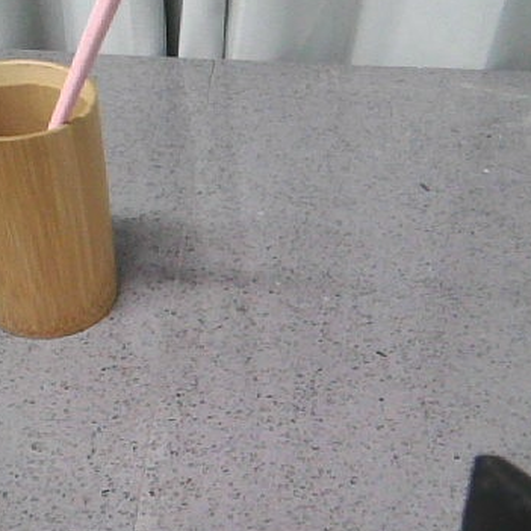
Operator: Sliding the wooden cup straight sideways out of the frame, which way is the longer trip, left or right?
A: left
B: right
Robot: B
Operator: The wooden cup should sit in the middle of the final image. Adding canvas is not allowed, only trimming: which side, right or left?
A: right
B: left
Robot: A
